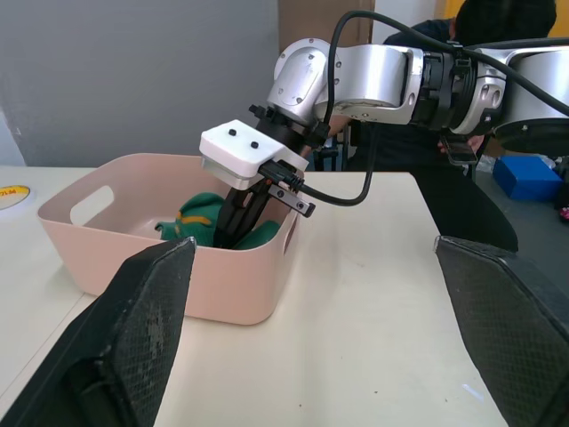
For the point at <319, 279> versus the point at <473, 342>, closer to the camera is the point at <473, 342>.
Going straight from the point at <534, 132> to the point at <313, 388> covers 25.9 centimetres.
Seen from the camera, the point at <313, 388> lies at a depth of 27.1 centimetres.
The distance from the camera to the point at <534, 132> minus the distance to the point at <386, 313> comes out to -6.3 centimetres.
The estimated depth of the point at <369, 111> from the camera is 29.6 centimetres.
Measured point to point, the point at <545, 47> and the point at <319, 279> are 27.2 centimetres apart.
